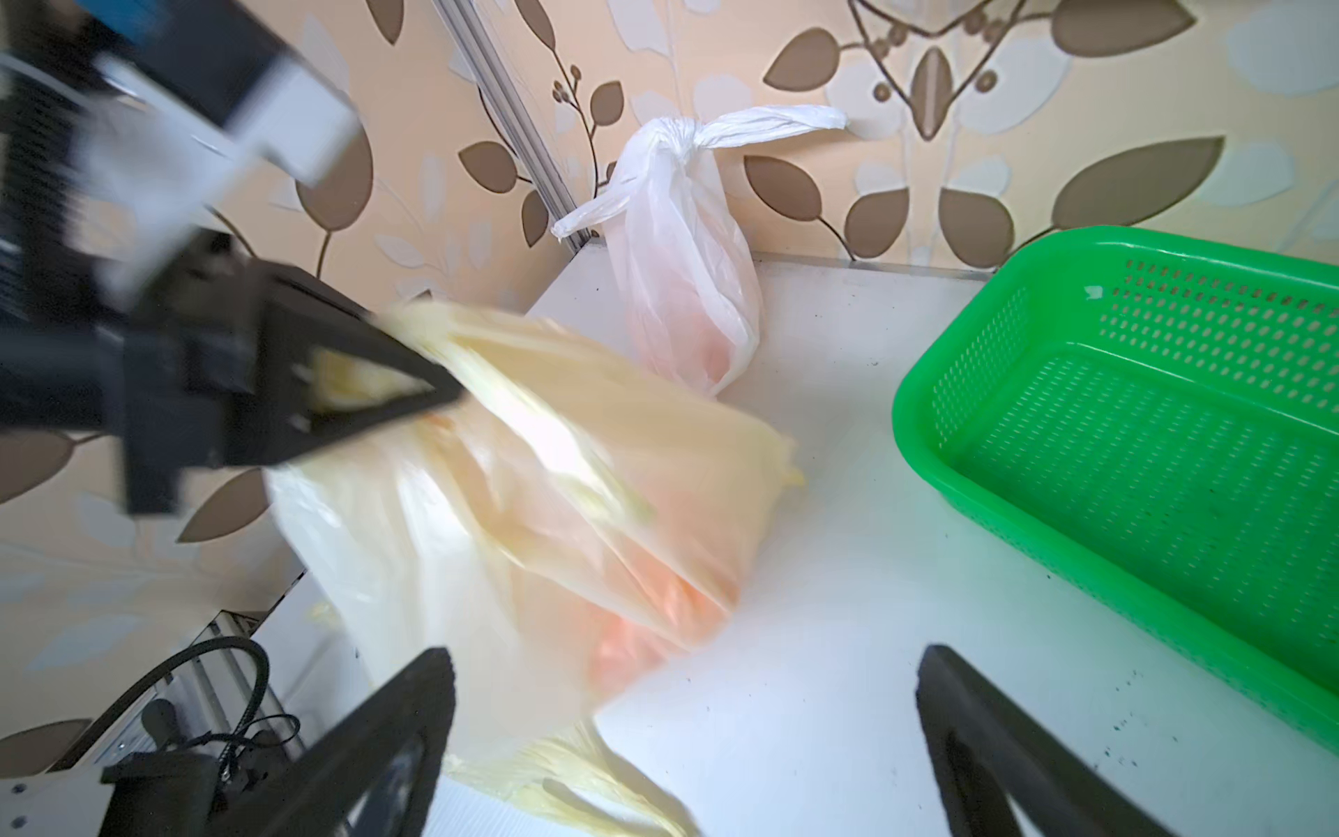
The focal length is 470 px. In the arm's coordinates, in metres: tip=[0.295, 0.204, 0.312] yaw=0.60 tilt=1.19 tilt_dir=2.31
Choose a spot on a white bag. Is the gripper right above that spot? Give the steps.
White bag: at (682, 277)
Where the gripper would land: (828, 791)
Error right in the image ≈ -0.057 m
Error up in the image ≈ 0.371 m
Image right, in the arm's axes = (cos(yaw), sin(yaw)) = (cos(0.60), sin(0.60)) = (0.825, 0.565)
Image up, in the arm's axes = (-sin(yaw), cos(yaw)) = (-0.565, 0.825)
Move = error right × image right + error up × image up = -0.057 × (0.825, 0.565) + 0.371 × (-0.565, 0.825) = (-0.257, 0.274) m
Goal = tip + move = (0.295, 0.204) + (-0.257, 0.274) = (0.038, 0.478) m
Distance to move = √((-0.257)² + 0.274²) = 0.376 m
Lined up (within 0.02 m)? 0.376 ≥ 0.02, so no
